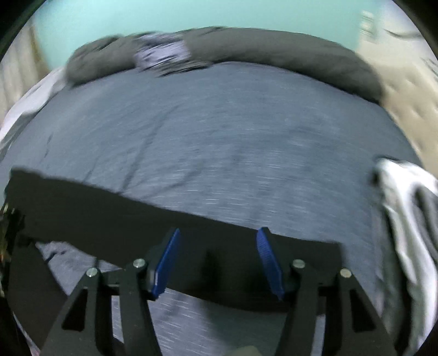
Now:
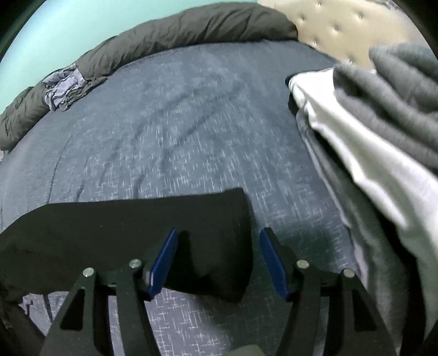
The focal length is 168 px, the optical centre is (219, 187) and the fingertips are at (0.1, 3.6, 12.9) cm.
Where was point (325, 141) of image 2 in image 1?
[389, 220]
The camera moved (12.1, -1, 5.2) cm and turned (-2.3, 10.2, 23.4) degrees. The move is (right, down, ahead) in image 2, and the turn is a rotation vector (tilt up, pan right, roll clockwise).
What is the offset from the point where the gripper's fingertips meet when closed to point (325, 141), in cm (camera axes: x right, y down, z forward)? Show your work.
Same point in image 1: (389, 220)
Lens distortion: too large to triangulate
Depth by eye: about 16.0 cm
Right of the camera: about 12.3 cm
Down from the camera: about -5.3 cm
Offset = (right, down, depth) - fingertips = (12.3, -5.3, 16.0) - (0.1, 3.6, 12.9) = (12.2, -8.9, 3.1) cm
If I closed now, would that point be between the fingertips? no
